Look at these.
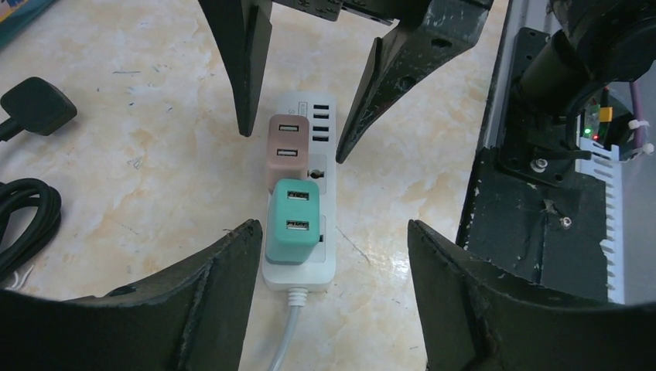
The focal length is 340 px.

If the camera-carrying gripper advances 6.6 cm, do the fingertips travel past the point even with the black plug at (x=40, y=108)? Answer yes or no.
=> No.
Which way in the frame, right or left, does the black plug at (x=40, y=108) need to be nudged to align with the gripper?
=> Right.
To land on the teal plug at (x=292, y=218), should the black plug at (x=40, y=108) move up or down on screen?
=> Down.
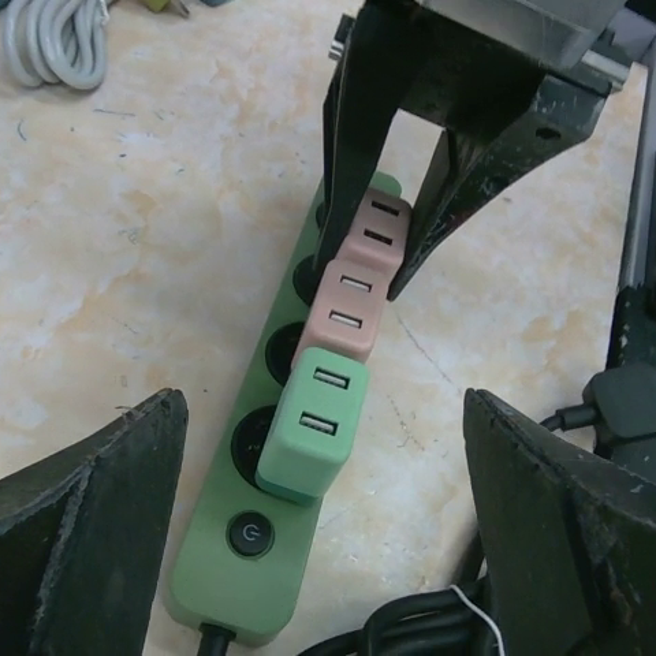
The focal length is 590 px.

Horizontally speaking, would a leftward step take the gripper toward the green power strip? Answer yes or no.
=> Yes.
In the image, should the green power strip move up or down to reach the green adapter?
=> Up.
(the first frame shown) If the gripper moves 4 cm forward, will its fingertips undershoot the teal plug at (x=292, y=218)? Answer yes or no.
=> No.
